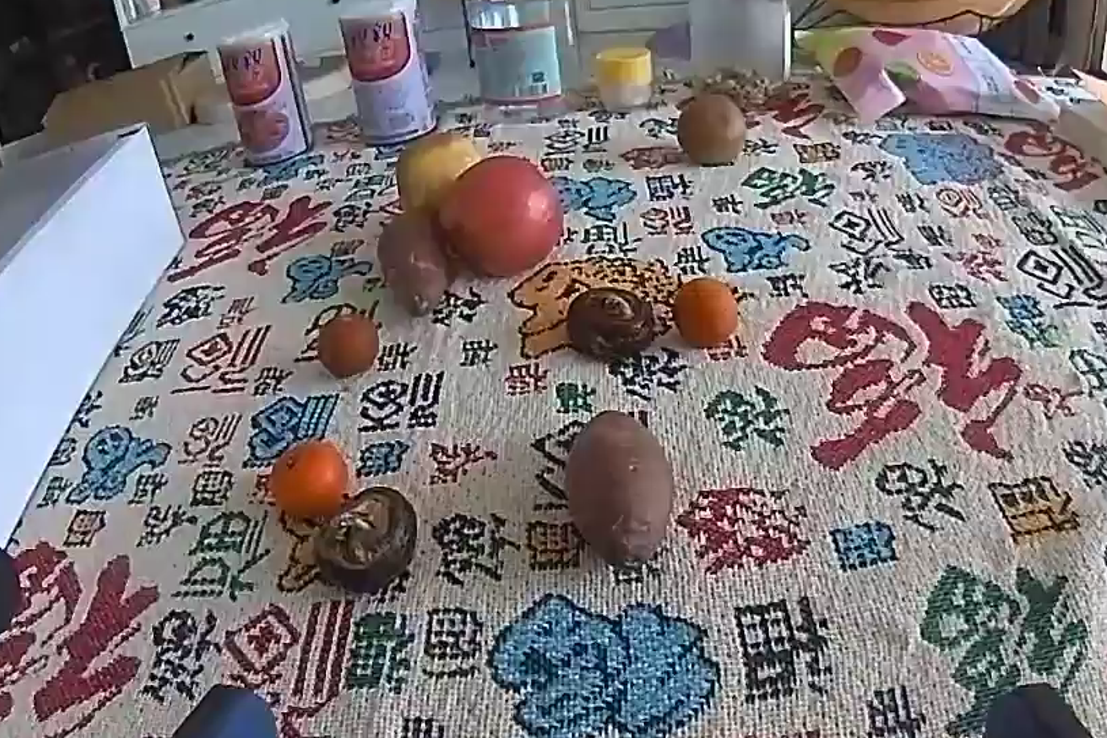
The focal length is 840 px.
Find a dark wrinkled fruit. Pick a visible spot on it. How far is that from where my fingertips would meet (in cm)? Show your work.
Where the fingertips would meet: at (630, 682), depth: about 12.9 cm
Dark wrinkled fruit: at (367, 542), depth: about 28.9 cm
Forward = object depth - fingertip depth = 28.9 - 12.9 = 16.0 cm
Right of the fingertips: about -9.3 cm
Down from the fingertips: about -0.4 cm
Straight-line distance = sqrt(forward^2 + right^2 + down^2) = sqrt(16.0^2 + (-9.3)^2 + (-0.4)^2) = 18.5 cm
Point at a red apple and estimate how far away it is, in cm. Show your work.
Position in the image: (503, 223)
Edges: (454, 251), (550, 183)
Size in pixels = sqrt((550 - 454)^2 + (251 - 183)^2) = 118 px
Physical size: about 6.4 cm
Depth = focal length * physical size / size in pixels = 840 * 6.4 / 118 = 45.6 cm
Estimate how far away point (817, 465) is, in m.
0.333
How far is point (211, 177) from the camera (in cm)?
65.1
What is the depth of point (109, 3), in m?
2.414
